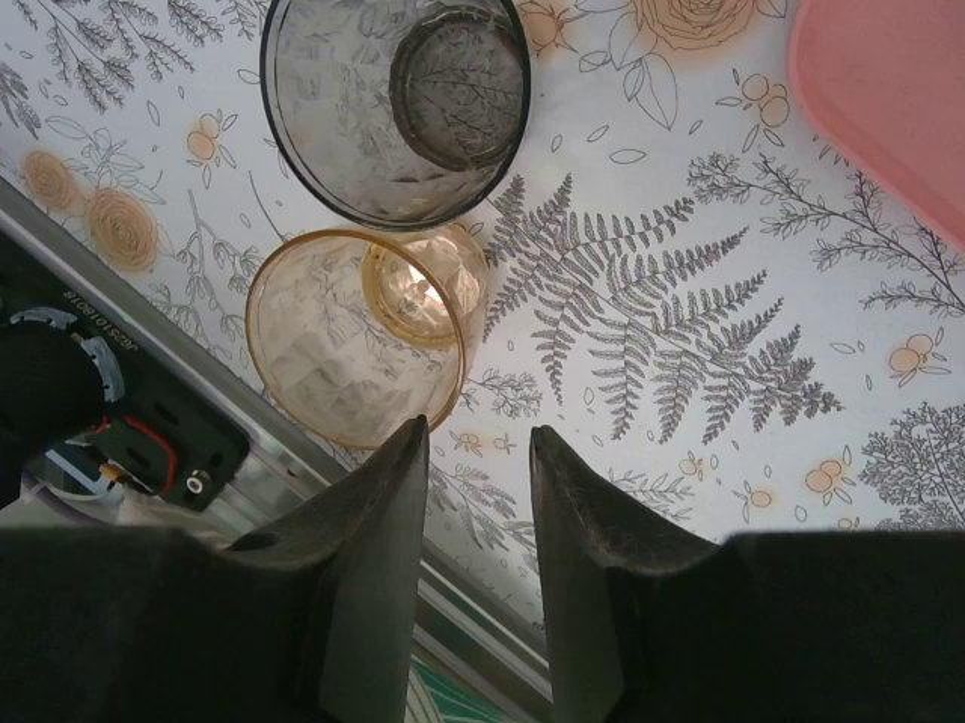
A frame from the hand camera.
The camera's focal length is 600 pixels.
### Quick one: lateral offset from the jaws to the pink tray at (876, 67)?
[A] right 0.12 meters
[B] left 0.12 meters
[A] right 0.12 meters

### Along the approach direction, how far is the pink tray past the fingertips?
[A] 0.11 meters
[B] 0.06 meters
[A] 0.11 meters

